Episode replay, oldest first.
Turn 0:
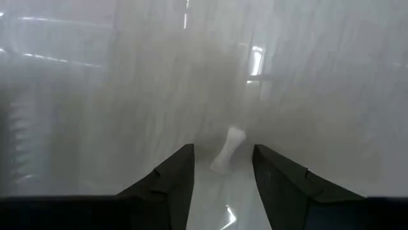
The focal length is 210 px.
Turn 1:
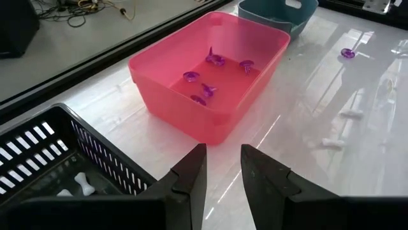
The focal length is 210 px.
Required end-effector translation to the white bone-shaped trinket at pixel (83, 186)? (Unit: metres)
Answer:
left 0.121 m / down 0.067 m / forward 0.057 m
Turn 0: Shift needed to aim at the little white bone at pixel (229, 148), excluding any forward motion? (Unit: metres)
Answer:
right 0.001 m / up 0.008 m
